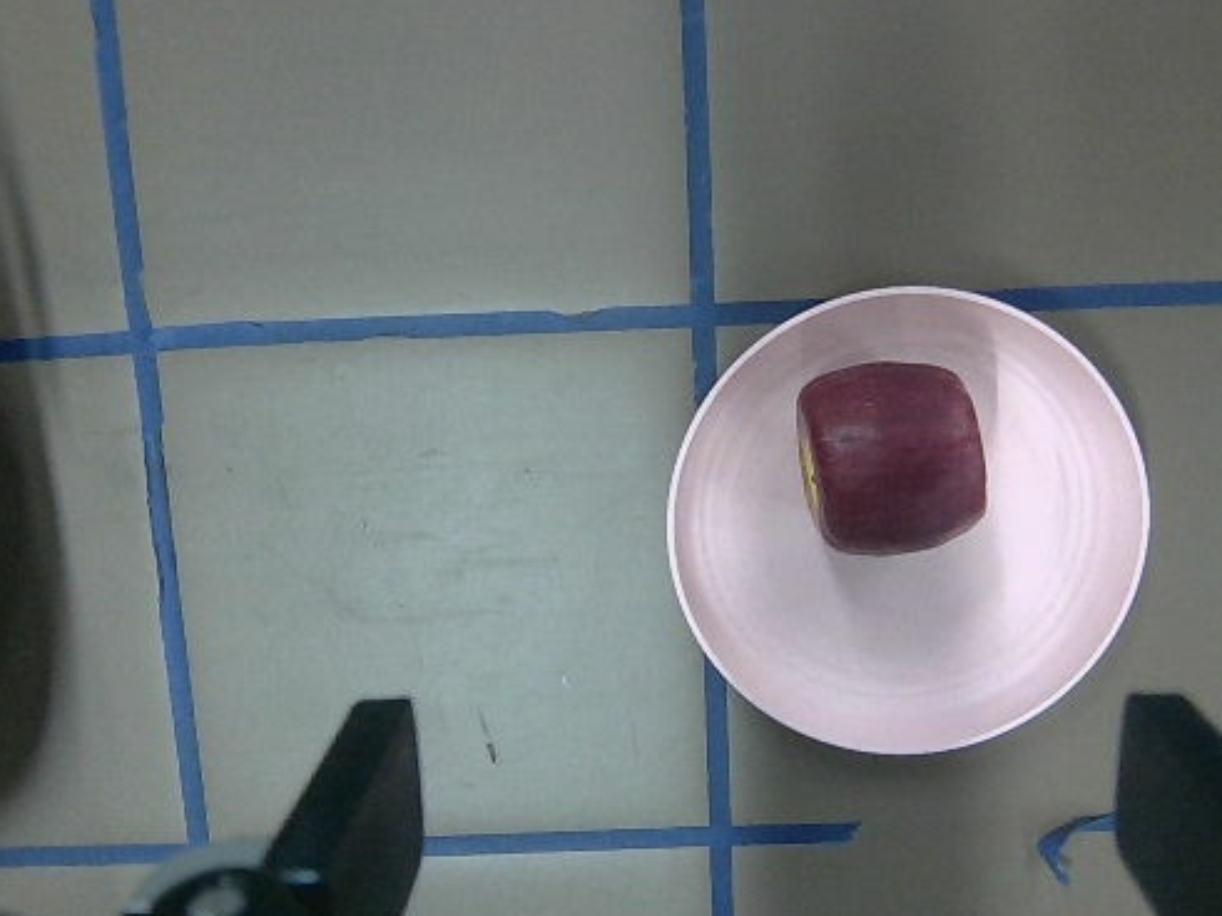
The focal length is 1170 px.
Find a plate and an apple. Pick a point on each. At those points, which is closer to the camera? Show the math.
Plate: at (909, 648), depth ≈ 49.9 cm
Apple: at (894, 456), depth ≈ 40.4 cm
Comparison: 40.4 < 49.9
Closer: apple
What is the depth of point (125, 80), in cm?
46.0
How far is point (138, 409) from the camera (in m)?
0.488
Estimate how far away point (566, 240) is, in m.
0.471
